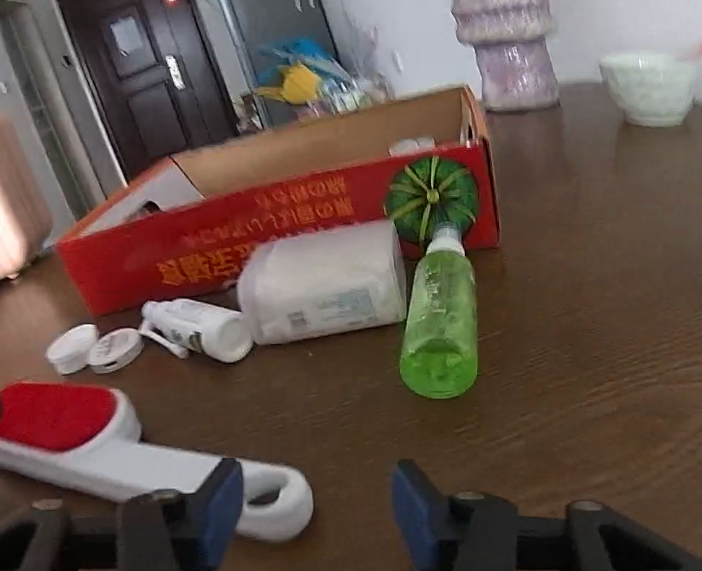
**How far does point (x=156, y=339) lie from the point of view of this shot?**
That's 33.2 cm.

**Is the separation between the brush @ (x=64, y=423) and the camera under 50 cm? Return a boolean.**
True

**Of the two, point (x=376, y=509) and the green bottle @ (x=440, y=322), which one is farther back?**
The green bottle @ (x=440, y=322).

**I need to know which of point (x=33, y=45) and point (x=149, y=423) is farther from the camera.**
Point (x=33, y=45) sits farther back.

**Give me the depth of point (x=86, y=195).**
Depth: 390.6 cm.

